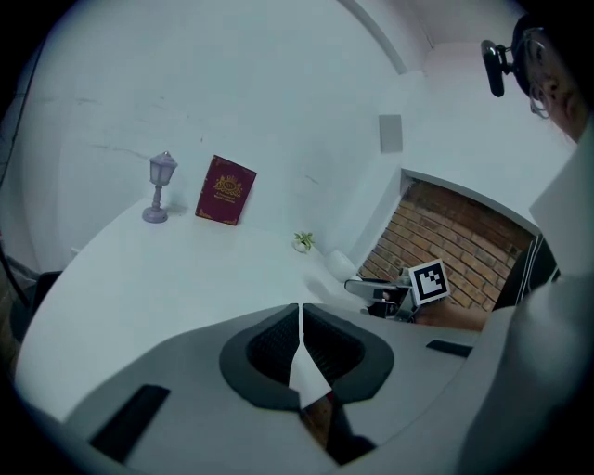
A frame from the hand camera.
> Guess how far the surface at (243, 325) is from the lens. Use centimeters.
6.4 centimeters.
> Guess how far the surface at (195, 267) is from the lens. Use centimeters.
25.5 centimeters.
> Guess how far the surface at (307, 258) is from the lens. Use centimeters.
58.3 centimeters.
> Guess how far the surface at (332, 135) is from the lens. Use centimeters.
56.7 centimeters.
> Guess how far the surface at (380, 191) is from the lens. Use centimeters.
72.5 centimeters.
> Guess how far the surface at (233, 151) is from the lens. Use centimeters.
43.0 centimeters.
